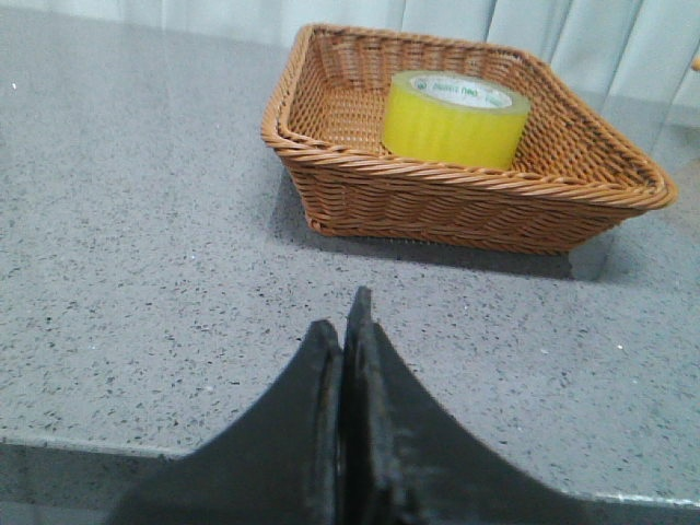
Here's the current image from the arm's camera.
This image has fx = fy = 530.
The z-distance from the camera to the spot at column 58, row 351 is 23.2 cm.
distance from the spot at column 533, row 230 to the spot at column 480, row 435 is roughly 14.5 cm
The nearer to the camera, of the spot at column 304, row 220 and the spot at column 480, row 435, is the spot at column 480, row 435.
